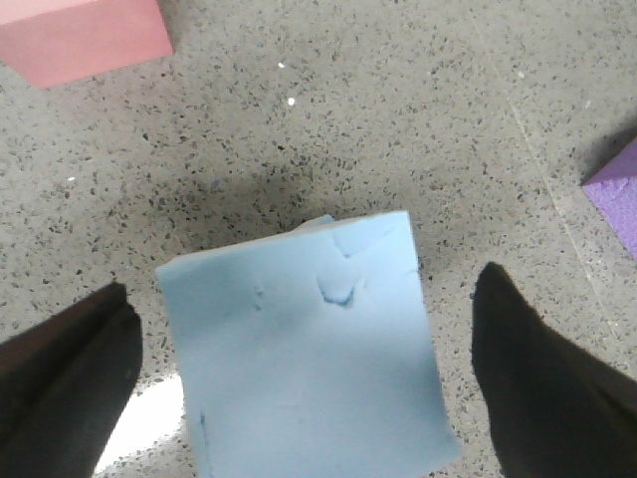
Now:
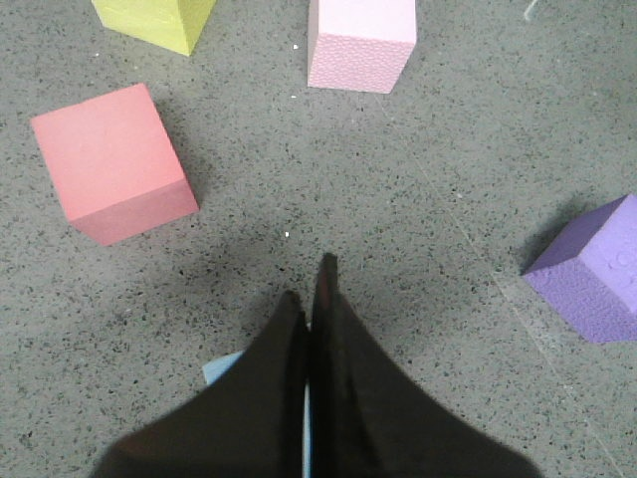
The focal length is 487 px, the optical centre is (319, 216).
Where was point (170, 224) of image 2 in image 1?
[132, 69]
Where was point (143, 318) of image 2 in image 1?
[92, 191]
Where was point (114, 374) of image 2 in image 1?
[51, 261]
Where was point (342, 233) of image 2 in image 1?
[364, 109]
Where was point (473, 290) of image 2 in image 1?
[520, 198]
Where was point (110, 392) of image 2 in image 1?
[46, 282]
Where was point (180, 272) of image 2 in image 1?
[144, 136]
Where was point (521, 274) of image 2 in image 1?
[581, 184]
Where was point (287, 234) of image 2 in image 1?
[291, 101]
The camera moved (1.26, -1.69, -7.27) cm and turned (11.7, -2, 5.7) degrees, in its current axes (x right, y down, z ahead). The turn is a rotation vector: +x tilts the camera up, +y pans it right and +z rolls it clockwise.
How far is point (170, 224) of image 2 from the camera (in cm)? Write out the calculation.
Match in image 1: (132, 69)
Lens distortion: small
With the camera's turn undone = (132, 69) rotated by (-11.7, 2, -5.7) degrees = (149, 191)
Disparity in y = 191 - 224 = -33 px
Pixels from centre = 191 - 216 = -25 px
Depth = (focal length * move down - pixels from centre * move ahead) / disparity = (487 * (-1.69) - (-25) * (-7.27)) / (-33) = (-823.03 - 181.75) / (-33) = -1004.78 / (-33) = 30.4 cm
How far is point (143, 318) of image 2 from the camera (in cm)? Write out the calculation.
Match in image 1: (92, 191)
Lens distortion: small
With the camera's turn undone = (92, 191) rotated by (-11.7, 2, -5.7) degrees = (113, 313)
Disparity in x = 113 - 143 = -30 px
Pixels from centre = 113 - 319 = -206 px
Depth = (focal length * move right - pixels from centre * move ahead) / disparity = (487 * 1.26 - (-206) * (-7.27)) / (-30) = (613.62 - 1497.62) / (-30) = -884 / (-30) = 29.5 cm
